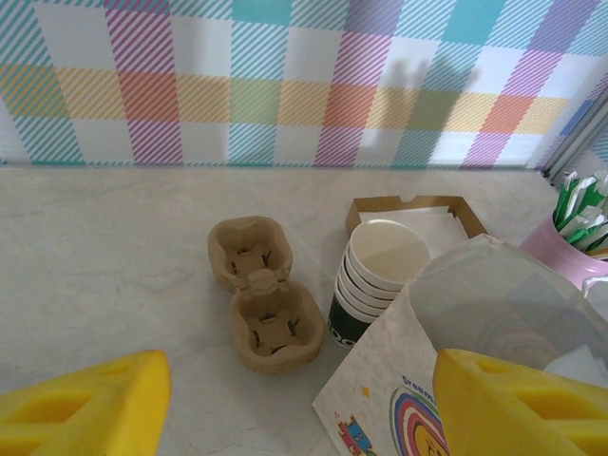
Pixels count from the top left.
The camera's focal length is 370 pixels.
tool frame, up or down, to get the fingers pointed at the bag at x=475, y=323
down

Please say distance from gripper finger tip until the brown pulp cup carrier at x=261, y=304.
0.386 meters

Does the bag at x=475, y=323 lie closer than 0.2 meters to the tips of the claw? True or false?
false

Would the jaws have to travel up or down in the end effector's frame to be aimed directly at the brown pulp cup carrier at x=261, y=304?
down

